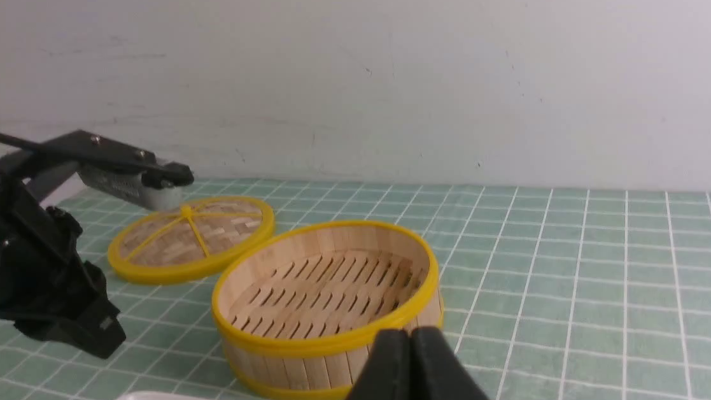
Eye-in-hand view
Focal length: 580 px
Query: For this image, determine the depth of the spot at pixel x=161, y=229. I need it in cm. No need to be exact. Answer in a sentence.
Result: The distance from the camera to the spot at pixel x=161, y=229 is 81cm.
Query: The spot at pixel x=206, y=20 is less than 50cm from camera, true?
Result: no
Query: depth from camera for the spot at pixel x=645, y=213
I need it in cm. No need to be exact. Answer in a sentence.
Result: The spot at pixel x=645, y=213 lies at roughly 74cm from the camera.
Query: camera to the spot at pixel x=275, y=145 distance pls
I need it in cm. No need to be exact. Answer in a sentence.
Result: The spot at pixel x=275, y=145 sits 101cm from the camera.
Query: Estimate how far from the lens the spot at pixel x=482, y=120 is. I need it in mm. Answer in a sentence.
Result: Measured from the camera, the spot at pixel x=482, y=120 is 842mm away.
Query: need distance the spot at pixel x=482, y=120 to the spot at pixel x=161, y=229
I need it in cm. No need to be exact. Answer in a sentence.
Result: The Euclidean distance from the spot at pixel x=482, y=120 to the spot at pixel x=161, y=229 measures 48cm.
